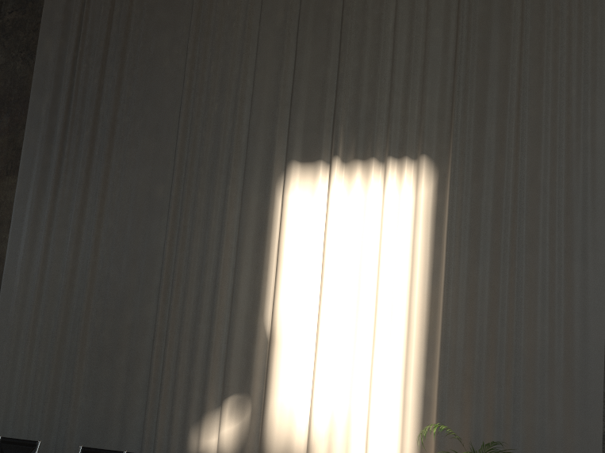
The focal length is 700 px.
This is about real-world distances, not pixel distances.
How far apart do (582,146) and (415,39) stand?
2305 millimetres

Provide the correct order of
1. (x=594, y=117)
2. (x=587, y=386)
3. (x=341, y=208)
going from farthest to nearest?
(x=341, y=208) → (x=594, y=117) → (x=587, y=386)

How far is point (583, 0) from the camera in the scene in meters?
8.02

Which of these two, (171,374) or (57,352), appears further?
(57,352)

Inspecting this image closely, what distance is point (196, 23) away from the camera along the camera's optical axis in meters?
9.69

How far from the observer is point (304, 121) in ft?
28.8

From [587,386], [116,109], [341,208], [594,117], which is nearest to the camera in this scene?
[587,386]

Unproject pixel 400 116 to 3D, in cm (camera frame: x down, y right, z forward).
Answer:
(-125, 114, 839)

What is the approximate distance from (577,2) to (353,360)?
4583 mm

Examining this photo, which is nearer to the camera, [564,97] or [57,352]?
[564,97]

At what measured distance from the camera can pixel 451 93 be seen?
827 centimetres

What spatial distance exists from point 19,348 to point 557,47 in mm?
7647

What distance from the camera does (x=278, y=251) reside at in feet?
27.4

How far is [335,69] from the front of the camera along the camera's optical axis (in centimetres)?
887

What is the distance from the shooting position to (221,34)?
956 centimetres

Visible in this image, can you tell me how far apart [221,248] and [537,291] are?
3715 millimetres

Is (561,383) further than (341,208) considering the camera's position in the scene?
No

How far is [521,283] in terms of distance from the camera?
7.39m

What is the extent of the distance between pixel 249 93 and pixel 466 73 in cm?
271

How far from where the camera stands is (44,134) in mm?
10095

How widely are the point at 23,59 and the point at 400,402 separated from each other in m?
7.67

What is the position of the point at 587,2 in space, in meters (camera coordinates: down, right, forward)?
(-2.38, 3.07, 8.02)

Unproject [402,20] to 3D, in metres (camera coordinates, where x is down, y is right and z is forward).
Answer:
(-2.40, 1.17, 8.69)
